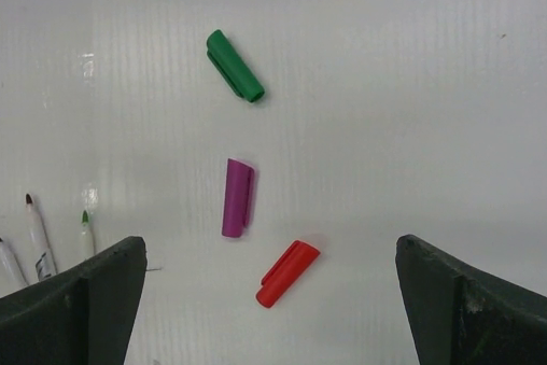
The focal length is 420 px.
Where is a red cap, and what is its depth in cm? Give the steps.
Location: (300, 254)
Endpoints: (259, 302), (308, 245)
Span in the image = sqrt((308 - 259)^2 + (302 - 245)^2) = 75 px
Actual span ≈ 4.1 cm
Depth = focal length * actual span / span in the image = 420 * 4.1 / 75 = 23.0 cm
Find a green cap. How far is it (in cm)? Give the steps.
Location: (240, 79)
Endpoints: (209, 36), (257, 100)
Span in the image = sqrt((257 - 209)^2 + (100 - 36)^2) = 80 px
Actual span ≈ 4.3 cm
Depth = focal length * actual span / span in the image = 420 * 4.3 / 80 = 22.6 cm
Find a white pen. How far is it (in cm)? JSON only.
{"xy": [44, 264], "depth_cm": 25.4}
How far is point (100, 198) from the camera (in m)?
0.252
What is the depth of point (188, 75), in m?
0.238
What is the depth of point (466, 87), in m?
0.207
